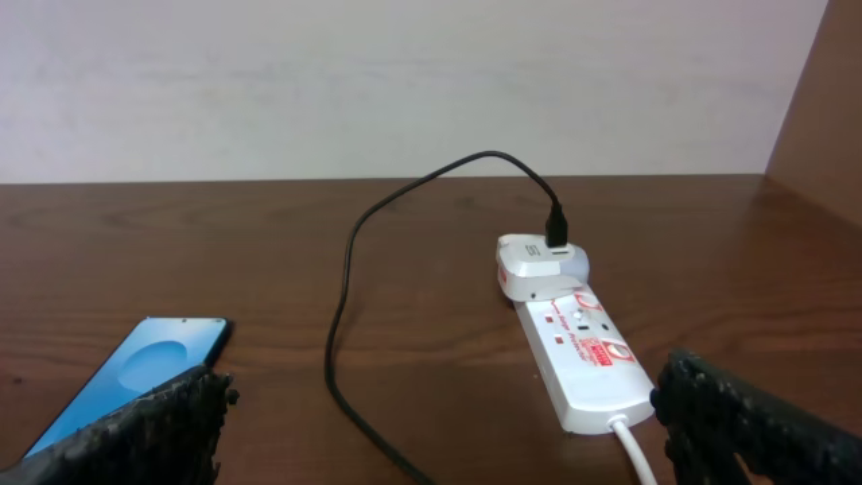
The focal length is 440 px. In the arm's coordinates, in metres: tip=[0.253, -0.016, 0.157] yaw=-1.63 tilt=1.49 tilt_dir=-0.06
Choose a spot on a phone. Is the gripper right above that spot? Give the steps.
Phone: pixel (171, 344)
Going straight down, the gripper lands: below the picture
Gap right in the picture: about -0.193 m
Gap up in the picture: about 0.182 m
Picture right, in the arm's axes = (cos(yaw), sin(yaw)) = (cos(-1.63), sin(-1.63)) = (-0.059, -0.998)
Picture up, in the arm's axes = (-sin(yaw), cos(yaw)) = (0.998, -0.059)
Move = gap right * picture right + gap up * picture up = -0.193 * (-0.059, -0.998) + 0.182 * (0.998, -0.059) = (0.193, 0.182) m
Goal = tip + move = (0.253, -0.016) + (0.193, 0.182) = (0.446, 0.166) m
Length of the move = sqrt(0.193^2 + 0.182^2) = 0.265 m
Lined up (within 0.02 m)? 0.265 >= 0.02, so no
